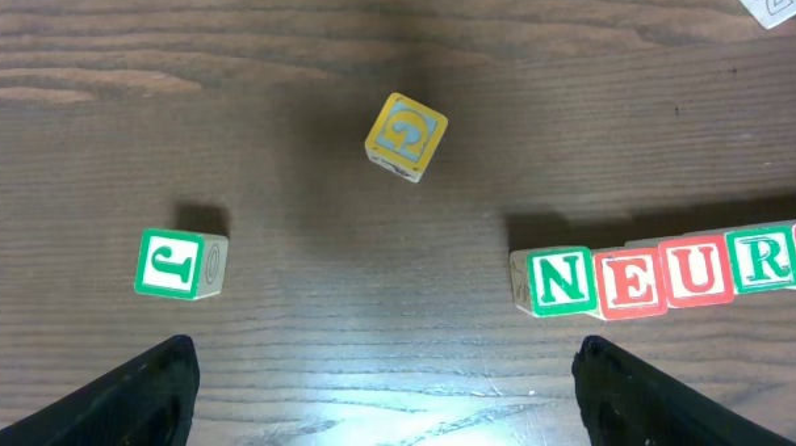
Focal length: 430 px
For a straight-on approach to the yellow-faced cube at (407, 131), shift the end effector 0.5 inches to the right and 0.7 inches up.
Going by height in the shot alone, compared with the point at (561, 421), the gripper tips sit higher.
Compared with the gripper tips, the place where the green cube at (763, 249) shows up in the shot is higher.
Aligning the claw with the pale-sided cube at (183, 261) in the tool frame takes 3.6 inches to the left and 1.4 inches down.
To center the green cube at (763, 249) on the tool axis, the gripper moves 6.8 inches to the right and 1.1 inches down.
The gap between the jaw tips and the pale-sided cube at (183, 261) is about 5.4 inches.
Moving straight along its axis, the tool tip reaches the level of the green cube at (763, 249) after 3.6 inches.
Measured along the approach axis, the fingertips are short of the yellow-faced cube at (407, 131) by 4.8 inches.
